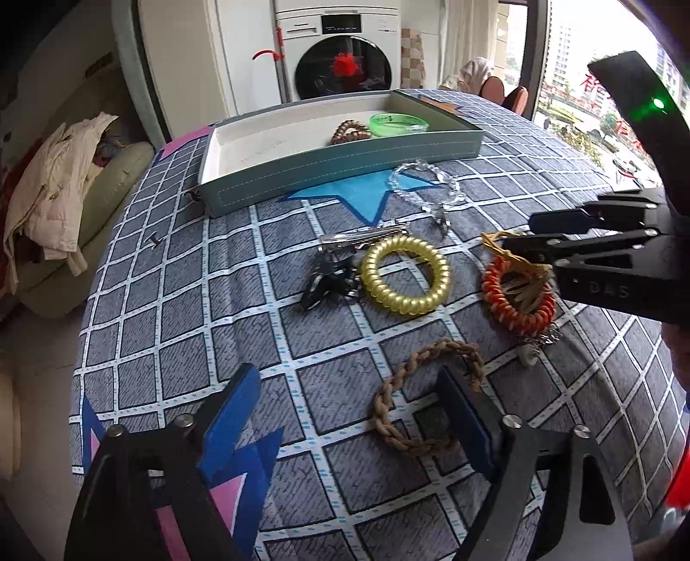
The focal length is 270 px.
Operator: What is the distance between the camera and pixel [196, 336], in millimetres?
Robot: approx. 138 millimetres
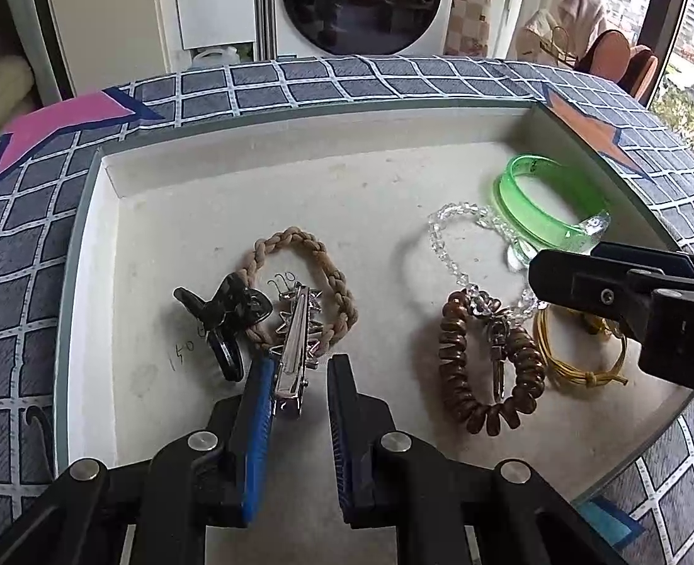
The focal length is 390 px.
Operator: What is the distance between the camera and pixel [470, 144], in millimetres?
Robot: approx. 243 millimetres
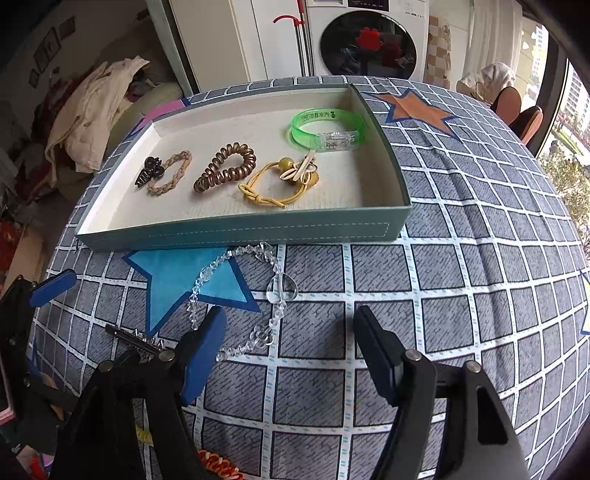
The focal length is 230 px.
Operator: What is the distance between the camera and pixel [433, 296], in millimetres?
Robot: approx. 119 millimetres
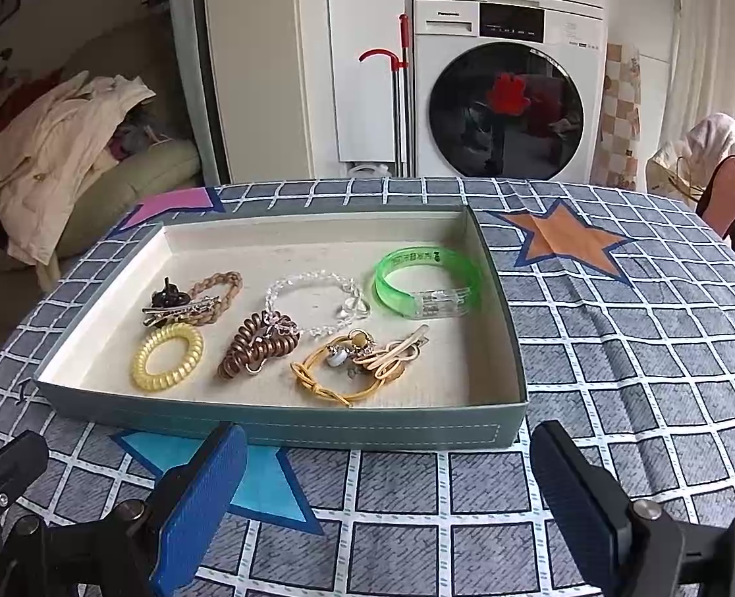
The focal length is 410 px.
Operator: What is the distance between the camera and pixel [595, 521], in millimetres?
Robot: approx. 61 millimetres
